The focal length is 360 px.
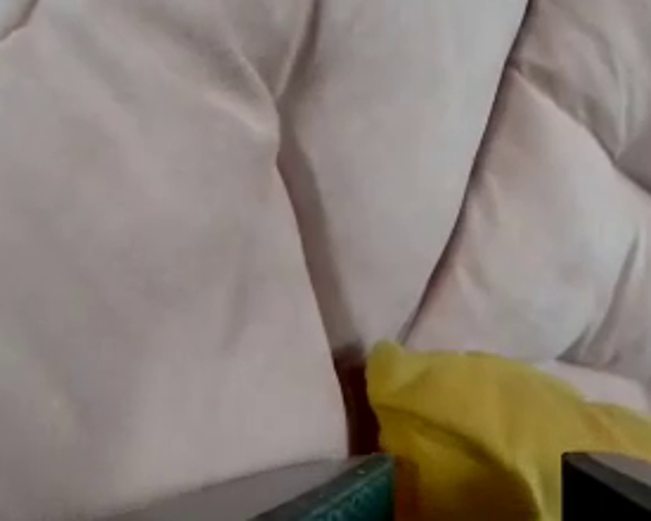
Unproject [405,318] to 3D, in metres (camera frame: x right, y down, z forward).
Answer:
(0.038, 0.029, 0.173)

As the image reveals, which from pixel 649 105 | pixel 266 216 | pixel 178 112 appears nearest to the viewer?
pixel 178 112

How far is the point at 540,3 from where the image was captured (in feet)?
0.53

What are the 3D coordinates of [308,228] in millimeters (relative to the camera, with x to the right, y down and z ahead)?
(-6, -11, 126)

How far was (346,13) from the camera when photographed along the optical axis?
0.10 meters

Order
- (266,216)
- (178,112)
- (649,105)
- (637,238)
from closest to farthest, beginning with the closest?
(178,112), (266,216), (649,105), (637,238)

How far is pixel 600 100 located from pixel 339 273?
181mm

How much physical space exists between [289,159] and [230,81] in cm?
2.9

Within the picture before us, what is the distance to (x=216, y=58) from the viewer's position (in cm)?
9.1

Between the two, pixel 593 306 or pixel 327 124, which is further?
pixel 593 306

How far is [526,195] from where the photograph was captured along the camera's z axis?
17.4cm

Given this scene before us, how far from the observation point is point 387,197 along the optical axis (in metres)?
0.14

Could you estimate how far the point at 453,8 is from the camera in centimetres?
12.3

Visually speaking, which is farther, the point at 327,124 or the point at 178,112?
the point at 327,124

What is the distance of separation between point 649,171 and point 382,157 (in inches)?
7.47

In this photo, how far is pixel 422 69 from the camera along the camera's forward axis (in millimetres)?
125

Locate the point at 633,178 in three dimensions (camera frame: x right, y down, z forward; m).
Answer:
(0.194, -0.060, 0.173)

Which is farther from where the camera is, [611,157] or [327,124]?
[611,157]

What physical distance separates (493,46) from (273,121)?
0.12m

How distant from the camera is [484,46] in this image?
0.14 m

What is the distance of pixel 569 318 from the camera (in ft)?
0.58

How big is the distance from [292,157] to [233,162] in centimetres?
2.4

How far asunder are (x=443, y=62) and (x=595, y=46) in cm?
11.5
